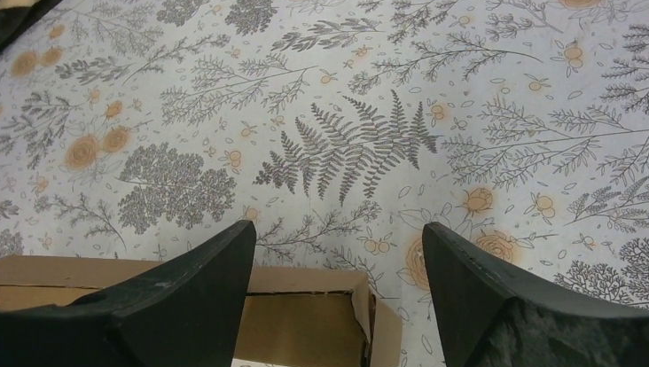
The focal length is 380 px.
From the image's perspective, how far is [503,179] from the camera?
28.1 centimetres

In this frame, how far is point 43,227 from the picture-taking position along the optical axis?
0.39 m

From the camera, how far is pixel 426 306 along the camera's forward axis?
0.27 meters

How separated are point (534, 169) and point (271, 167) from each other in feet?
0.69

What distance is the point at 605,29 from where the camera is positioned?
298 millimetres

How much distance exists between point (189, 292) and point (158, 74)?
38.5cm

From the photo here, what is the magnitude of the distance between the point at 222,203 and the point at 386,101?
167 mm

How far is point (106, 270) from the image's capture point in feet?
0.61

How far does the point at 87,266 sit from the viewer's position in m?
0.19

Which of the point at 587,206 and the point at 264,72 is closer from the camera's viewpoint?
the point at 587,206

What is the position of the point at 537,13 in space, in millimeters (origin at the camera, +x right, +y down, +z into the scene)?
(184, -146, 320)

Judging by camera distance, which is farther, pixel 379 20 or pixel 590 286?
pixel 379 20

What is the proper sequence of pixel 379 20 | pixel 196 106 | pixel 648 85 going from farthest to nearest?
pixel 196 106, pixel 379 20, pixel 648 85

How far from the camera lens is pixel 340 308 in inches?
5.90

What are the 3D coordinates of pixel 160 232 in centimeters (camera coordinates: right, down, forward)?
(-14.6, 4.4, 34.6)

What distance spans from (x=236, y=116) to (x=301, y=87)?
68 millimetres

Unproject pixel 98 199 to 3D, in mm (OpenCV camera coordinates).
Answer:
(-218, 16, 378)

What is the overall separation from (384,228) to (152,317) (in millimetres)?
234

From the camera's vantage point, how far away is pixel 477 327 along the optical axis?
0.296ft

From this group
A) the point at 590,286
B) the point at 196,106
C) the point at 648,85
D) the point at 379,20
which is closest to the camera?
the point at 590,286

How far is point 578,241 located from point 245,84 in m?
0.31

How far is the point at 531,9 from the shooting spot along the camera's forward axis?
12.72 inches

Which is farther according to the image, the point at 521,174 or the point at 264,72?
the point at 264,72
